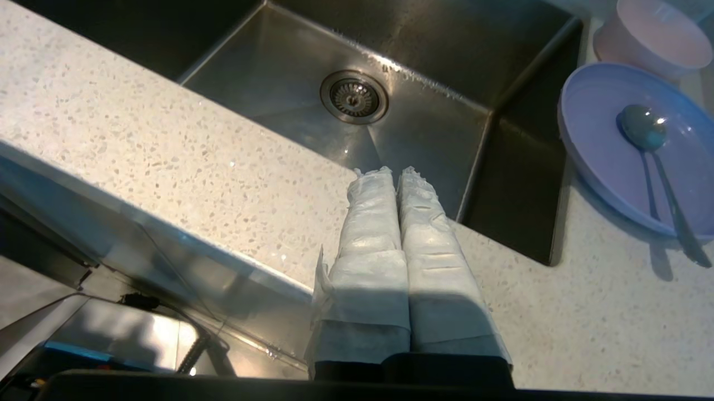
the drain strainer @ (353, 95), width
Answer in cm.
roughly 11.9 cm
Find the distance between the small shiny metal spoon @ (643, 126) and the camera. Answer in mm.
Estimated at 368 mm.
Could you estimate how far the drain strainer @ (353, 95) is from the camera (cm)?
62.2 cm, roughly.
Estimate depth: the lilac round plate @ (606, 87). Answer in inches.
The lilac round plate @ (606, 87) sits about 15.3 in away.
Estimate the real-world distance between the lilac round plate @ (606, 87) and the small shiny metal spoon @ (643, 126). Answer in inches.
About 2.3 in, straight-line.
